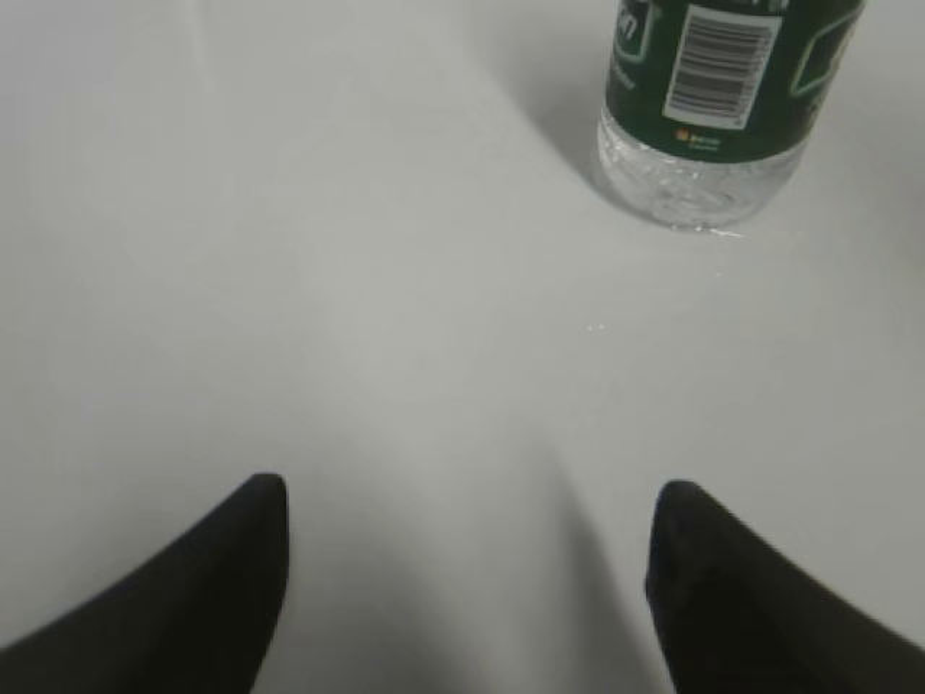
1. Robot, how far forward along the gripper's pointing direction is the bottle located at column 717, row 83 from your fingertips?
7.2 centimeters
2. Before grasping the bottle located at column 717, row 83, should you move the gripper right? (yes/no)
yes
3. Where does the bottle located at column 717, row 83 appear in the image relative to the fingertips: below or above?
above
